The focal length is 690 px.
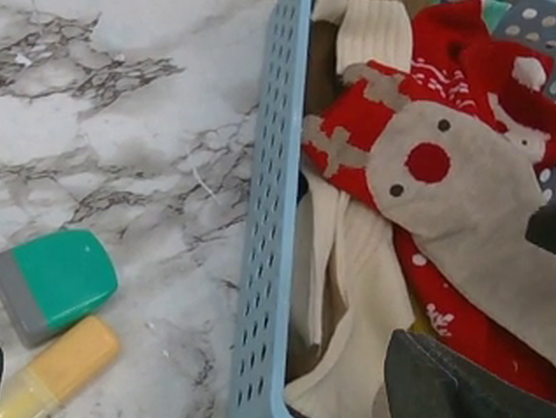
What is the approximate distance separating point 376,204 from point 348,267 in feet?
0.115

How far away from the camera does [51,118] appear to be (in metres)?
0.366

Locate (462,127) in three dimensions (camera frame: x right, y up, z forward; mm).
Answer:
(92, 40, 357)

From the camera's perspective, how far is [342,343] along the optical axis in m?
0.304

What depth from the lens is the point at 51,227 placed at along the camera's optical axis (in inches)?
13.46

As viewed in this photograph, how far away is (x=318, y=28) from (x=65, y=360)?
22.0 cm

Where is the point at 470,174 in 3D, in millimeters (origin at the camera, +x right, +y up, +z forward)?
(94, 16, 349)

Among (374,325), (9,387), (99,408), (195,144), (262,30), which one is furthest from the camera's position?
(262,30)

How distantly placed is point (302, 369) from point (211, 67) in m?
0.209

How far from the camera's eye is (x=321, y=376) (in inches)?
11.48

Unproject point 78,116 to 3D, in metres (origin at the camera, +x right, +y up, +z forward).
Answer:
(-0.110, 0.050, 0.373)

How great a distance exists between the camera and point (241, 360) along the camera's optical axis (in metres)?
0.328

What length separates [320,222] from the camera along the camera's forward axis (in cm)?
32.5

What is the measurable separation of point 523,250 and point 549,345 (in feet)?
0.153

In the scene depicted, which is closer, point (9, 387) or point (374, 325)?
point (9, 387)

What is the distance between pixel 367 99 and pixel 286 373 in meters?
0.150

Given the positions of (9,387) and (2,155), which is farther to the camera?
(2,155)

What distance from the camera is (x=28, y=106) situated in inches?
14.34

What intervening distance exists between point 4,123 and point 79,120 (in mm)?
40

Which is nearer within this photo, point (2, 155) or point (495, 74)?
point (2, 155)

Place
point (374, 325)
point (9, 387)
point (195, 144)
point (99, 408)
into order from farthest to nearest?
point (195, 144) → point (374, 325) → point (99, 408) → point (9, 387)

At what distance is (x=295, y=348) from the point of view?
0.290 metres

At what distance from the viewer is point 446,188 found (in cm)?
34.8
